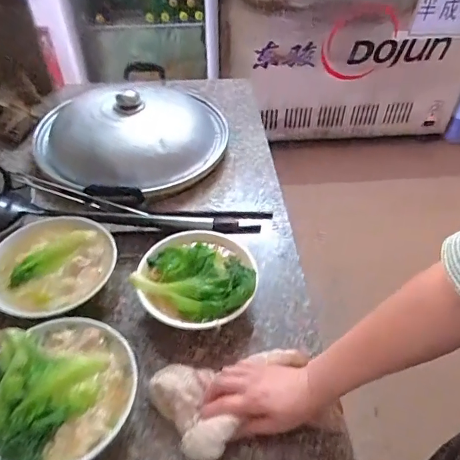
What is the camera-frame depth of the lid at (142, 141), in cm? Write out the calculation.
Opposite edges: (36, 127), (226, 149)
Real span across the view ≈ 39.6 cm
Apparent span = sqrt((226 - 36)^2 + (149 - 127)^2) = 191 px
Focal length ≈ 430 px
Distance = focal length * real span / apparent span = 430 * 39.6 / 191 = 89.2 cm
